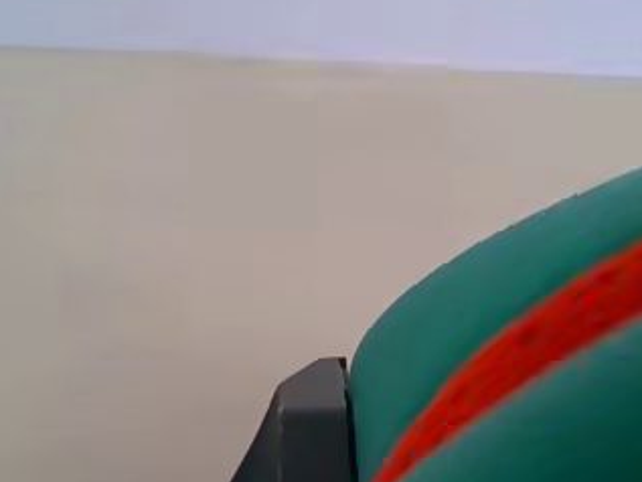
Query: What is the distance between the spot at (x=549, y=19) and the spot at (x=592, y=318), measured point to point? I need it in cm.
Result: approximately 48.0 centimeters
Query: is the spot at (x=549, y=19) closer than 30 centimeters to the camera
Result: nope
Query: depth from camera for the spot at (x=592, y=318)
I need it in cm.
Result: approximately 8.7 centimeters
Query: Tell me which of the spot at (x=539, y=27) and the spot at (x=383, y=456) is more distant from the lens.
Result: the spot at (x=539, y=27)
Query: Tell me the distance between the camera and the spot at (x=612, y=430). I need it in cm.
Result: approximately 7.0 centimeters
